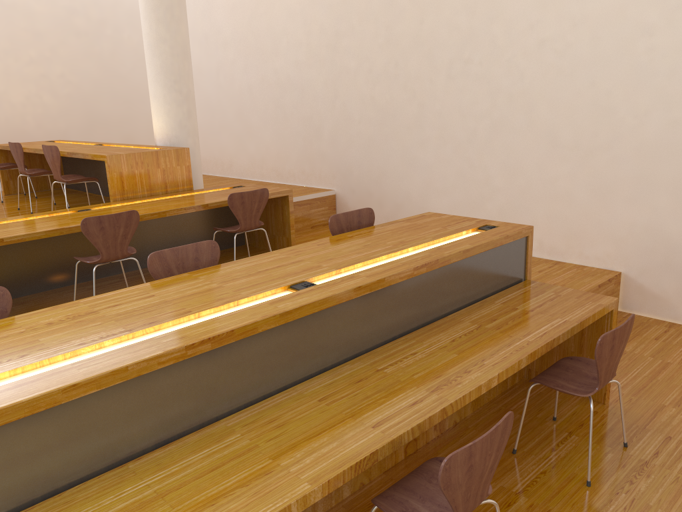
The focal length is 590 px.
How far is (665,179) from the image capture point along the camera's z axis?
417cm

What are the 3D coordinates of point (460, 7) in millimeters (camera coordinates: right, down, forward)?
(1022, -2120, 5048)

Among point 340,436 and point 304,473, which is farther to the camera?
point 340,436

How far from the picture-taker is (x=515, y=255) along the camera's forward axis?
132 inches

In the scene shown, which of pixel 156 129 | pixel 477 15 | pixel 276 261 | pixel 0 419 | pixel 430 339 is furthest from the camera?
pixel 156 129

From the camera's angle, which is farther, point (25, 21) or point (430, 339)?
point (25, 21)

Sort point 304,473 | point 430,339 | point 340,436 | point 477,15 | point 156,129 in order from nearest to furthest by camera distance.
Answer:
point 304,473, point 340,436, point 430,339, point 477,15, point 156,129

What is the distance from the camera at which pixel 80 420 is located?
172cm

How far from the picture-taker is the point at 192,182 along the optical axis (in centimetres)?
538

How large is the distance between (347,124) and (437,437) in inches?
159

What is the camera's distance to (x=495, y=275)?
3.24 meters

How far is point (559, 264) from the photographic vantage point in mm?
4778

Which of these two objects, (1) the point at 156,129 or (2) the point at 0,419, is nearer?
(2) the point at 0,419

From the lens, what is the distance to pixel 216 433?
197 cm

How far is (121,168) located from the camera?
16.1 ft

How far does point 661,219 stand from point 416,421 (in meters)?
3.15

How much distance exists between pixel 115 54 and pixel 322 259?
685cm

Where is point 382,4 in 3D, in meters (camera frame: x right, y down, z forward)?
(0.40, -2.40, 5.63)

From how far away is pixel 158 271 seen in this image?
278cm

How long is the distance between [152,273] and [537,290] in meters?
2.04

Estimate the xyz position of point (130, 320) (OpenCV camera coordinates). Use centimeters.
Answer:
(-77, 23, 216)

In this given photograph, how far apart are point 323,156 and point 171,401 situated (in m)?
5.01

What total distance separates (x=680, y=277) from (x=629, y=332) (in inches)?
77.9
